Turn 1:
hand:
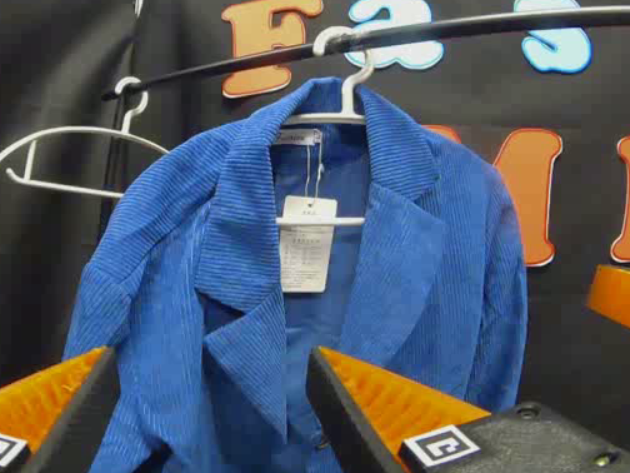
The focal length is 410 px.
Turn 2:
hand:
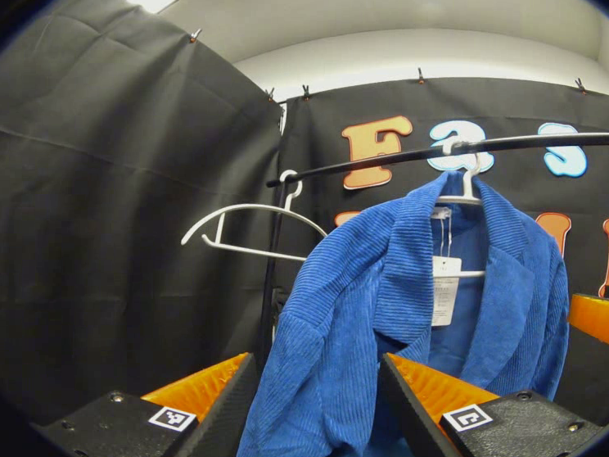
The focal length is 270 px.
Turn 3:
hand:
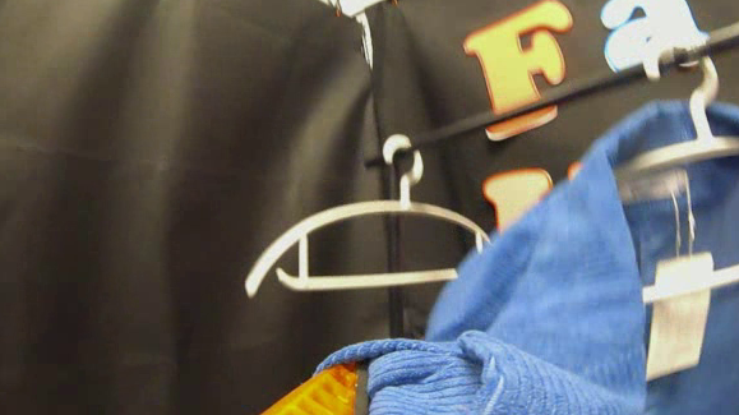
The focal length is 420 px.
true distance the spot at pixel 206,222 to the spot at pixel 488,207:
0.576 meters.
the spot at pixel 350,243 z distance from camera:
0.980 meters.
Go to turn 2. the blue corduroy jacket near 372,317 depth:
0.220 meters.
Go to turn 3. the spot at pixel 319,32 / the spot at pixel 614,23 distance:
0.785 meters.
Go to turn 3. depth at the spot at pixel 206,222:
0.723 meters.
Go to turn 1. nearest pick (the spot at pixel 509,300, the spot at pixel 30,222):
The spot at pixel 509,300.
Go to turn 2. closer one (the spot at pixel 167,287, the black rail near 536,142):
The black rail near 536,142.
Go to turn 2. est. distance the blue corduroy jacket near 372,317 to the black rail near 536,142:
0.294 meters.
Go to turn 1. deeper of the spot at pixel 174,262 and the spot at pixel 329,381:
The spot at pixel 174,262.
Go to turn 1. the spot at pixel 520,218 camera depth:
0.712 meters.
